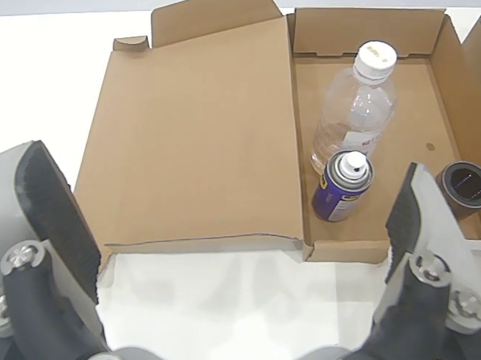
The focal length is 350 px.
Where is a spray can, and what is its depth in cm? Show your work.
Position in the image: (345, 178)
Edge pixels: (321, 174), (360, 195)
Size in pixels = sqrt((360 - 321)**2 + (195 - 174)**2) = 44 px
True size ~ 3.9 cm
Distance = focal length * true size / size in pixels = 350 * 3.9 / 44 = 31.0 cm
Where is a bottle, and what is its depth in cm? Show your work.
Position in the image: (359, 105)
Edge pixels: (323, 101), (390, 118)
Size in pixels = sqrt((390 - 323)**2 + (118 - 101)**2) = 69 px
True size ~ 6.0 cm
Distance = focal length * true size / size in pixels = 350 * 6.0 / 69 = 30.4 cm
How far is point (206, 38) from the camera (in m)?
0.500
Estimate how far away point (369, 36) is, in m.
0.486
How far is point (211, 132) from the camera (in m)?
0.418
